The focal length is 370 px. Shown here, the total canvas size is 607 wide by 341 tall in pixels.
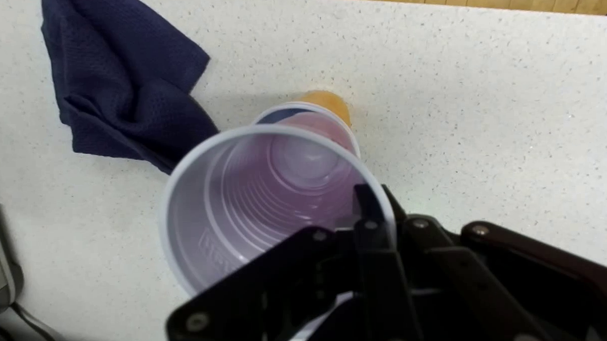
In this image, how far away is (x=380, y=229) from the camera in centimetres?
12.5

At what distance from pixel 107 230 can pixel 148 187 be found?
0.360ft

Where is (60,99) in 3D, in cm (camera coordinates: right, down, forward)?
(-29.2, -8.6, 44.5)

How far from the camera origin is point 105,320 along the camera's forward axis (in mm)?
606

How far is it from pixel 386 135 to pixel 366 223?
0.278 m

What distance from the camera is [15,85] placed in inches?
18.08

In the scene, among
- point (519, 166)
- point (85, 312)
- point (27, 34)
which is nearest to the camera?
point (519, 166)

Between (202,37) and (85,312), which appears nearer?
(202,37)

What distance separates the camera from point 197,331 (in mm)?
83

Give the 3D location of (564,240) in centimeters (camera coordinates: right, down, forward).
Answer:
(28.2, 7.6, 39.7)

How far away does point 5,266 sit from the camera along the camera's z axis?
561 mm

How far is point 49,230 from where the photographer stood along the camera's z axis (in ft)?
1.806

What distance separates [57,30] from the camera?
372mm

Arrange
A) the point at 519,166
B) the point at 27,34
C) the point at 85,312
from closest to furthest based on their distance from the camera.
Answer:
the point at 519,166, the point at 27,34, the point at 85,312

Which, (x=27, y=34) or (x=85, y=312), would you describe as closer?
(x=27, y=34)

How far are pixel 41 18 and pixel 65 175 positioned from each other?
0.198m

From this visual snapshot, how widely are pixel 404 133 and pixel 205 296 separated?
329 mm

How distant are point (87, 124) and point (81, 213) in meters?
0.188

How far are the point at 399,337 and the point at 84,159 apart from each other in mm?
515

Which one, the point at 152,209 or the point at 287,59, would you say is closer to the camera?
the point at 287,59

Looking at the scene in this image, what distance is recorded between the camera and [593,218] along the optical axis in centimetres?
38.2

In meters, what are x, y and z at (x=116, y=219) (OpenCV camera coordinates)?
(-0.259, 0.068, 0.514)

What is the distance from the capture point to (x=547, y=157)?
36.8cm
